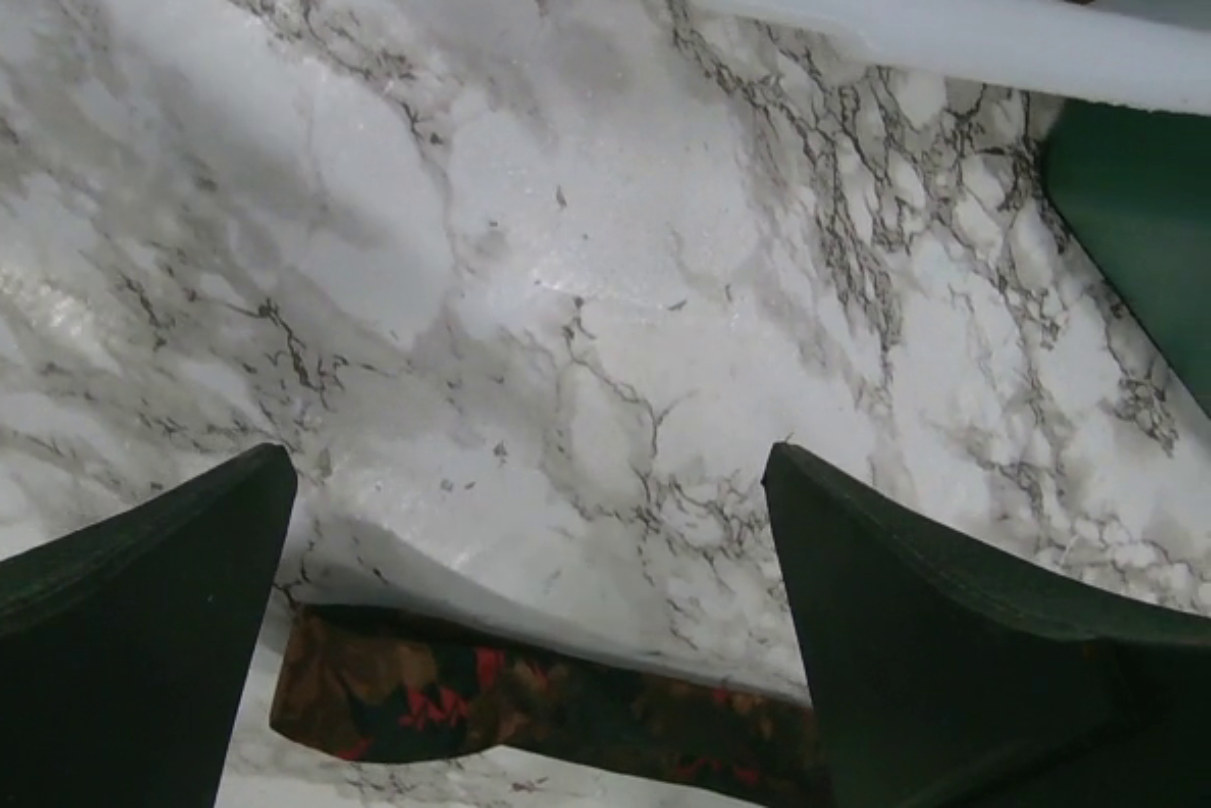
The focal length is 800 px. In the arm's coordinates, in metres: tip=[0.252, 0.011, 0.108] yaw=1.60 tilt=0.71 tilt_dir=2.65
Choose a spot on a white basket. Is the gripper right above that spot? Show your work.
White basket: pixel (1114, 49)
Spot straight below the gripper: (413, 341)
Gap right in the picture ~ 0.126 m
Gap up in the picture ~ 0.075 m
Picture right, in the arm's axes = (cos(yaw), sin(yaw)) = (cos(1.60), sin(1.60)) = (-0.029, 1.000)
Picture up, in the arm's axes = (-sin(yaw), cos(yaw)) = (-1.000, -0.029)
Move = gap right * picture right + gap up * picture up = 0.126 * (-0.029, 1.000) + 0.075 * (-1.000, -0.029) = (-0.079, 0.124) m
Target = tip + move = (0.252, 0.011) + (-0.079, 0.124) = (0.173, 0.135) m
Length of the move = sqrt((-0.079)**2 + 0.124**2) = 0.147 m
Lined up (within 0.02 m)? 0.147 >= 0.02, so no
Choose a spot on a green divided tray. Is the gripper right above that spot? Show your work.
Green divided tray: pixel (1126, 172)
Spot straight below the gripper: (413, 341)
Gap right in the picture ~ 0.246 m
Gap up in the picture ~ 0.046 m
Picture right, in the arm's axes = (cos(yaw), sin(yaw)) = (cos(1.60), sin(1.60)) = (-0.029, 1.000)
Picture up, in the arm's axes = (-sin(yaw), cos(yaw)) = (-1.000, -0.029)
Move = gap right * picture right + gap up * picture up = 0.246 * (-0.029, 1.000) + 0.046 * (-1.000, -0.029) = (-0.053, 0.245) m
Target = tip + move = (0.252, 0.011) + (-0.053, 0.245) = (0.199, 0.256) m
Length of the move = sqrt((-0.053)**2 + 0.245**2) = 0.251 m
Lined up (within 0.02 m)? 0.251 >= 0.02, so no
